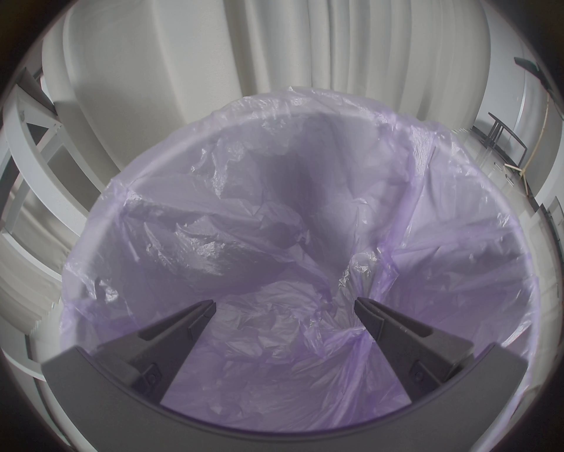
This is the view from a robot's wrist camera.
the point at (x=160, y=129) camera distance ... 20.2 centimeters
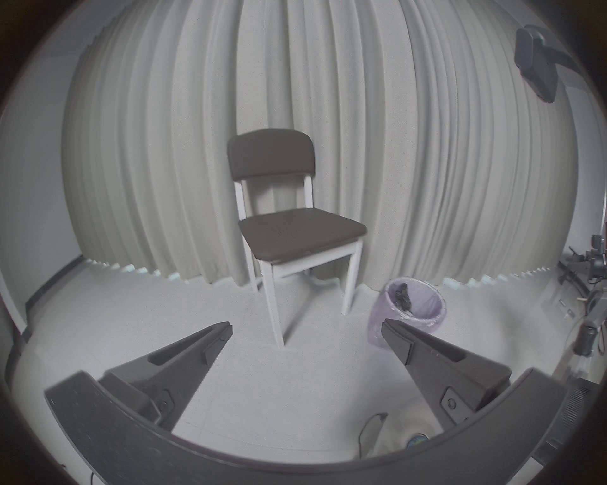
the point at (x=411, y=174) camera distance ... 56.1 centimeters
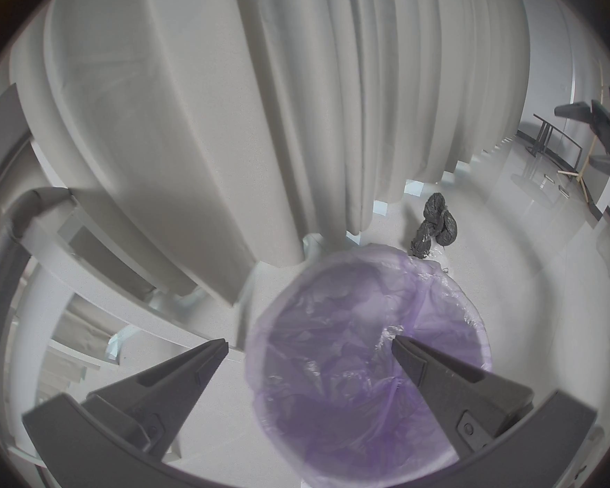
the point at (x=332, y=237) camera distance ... 49.2 centimeters
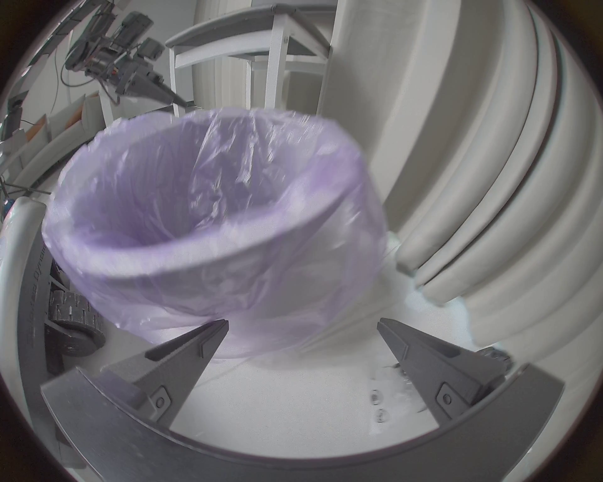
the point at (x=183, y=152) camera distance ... 15.4 centimeters
